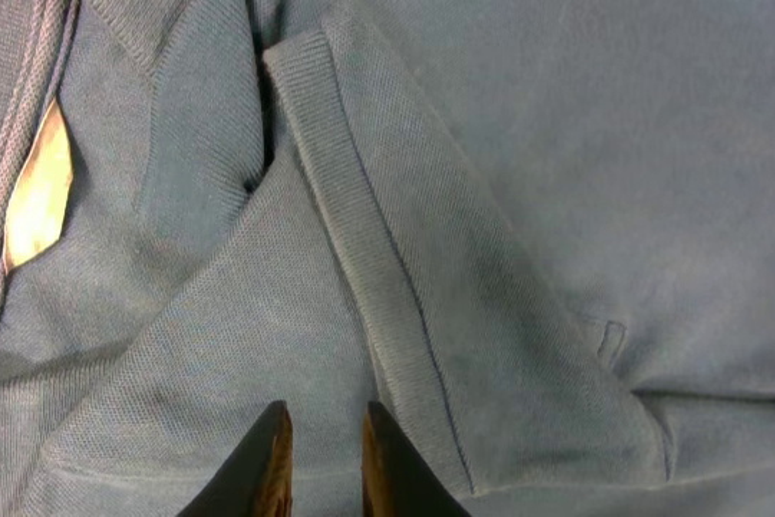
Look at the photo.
1. A crop window starts centred on the image; to move it farther from the small pale label located at column 36, row 187, should it slide left or right?
(A) left (B) right
(B)
2. As a diptych made by cutting this image in two, which panel shows the small pale label located at column 36, row 187, right or left?
(A) left (B) right
(A)
